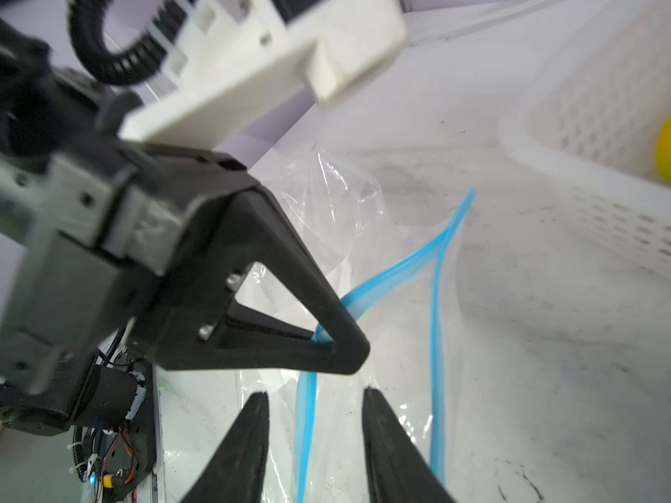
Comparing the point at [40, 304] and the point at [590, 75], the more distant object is the point at [590, 75].
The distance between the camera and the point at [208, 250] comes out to 0.09 metres.
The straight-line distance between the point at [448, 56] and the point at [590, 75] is 0.29 metres.
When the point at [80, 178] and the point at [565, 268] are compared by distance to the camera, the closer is the point at [80, 178].
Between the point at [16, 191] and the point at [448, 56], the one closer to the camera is the point at [16, 191].
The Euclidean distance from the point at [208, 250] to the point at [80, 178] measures 0.04 metres.
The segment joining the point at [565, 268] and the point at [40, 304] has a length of 0.29 metres.
